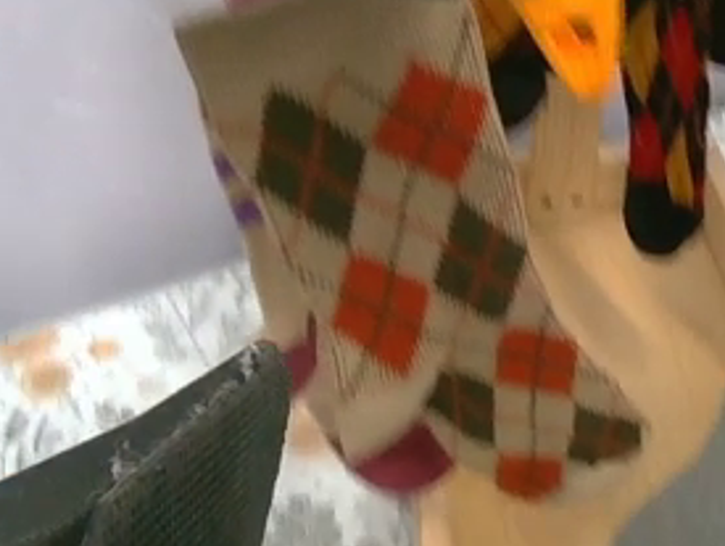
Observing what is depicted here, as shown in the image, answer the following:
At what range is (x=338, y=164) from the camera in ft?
1.020

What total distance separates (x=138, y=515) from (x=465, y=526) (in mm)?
488

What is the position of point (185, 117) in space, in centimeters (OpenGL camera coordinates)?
(-11.5, 10.4, -70.8)

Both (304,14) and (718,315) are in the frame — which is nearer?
(304,14)

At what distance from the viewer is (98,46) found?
659mm

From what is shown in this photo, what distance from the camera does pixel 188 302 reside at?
2.355ft

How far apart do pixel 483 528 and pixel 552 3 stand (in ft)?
1.321

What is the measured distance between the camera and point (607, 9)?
0.205 meters

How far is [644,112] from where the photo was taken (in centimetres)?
52.3

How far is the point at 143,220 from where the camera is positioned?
74.6cm

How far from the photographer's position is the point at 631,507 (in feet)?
1.841

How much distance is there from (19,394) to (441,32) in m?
0.472

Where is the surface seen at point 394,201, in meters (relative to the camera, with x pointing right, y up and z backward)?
(0.010, 0.022, -0.322)

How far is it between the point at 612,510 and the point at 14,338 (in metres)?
0.397

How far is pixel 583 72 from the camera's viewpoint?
214 millimetres

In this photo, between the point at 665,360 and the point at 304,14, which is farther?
the point at 665,360

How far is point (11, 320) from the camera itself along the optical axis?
2.492ft

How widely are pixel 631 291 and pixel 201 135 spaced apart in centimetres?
30.8

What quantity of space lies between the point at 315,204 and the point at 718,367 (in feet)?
1.304

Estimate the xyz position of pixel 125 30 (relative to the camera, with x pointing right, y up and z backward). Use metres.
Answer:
(-0.143, 0.149, -0.657)
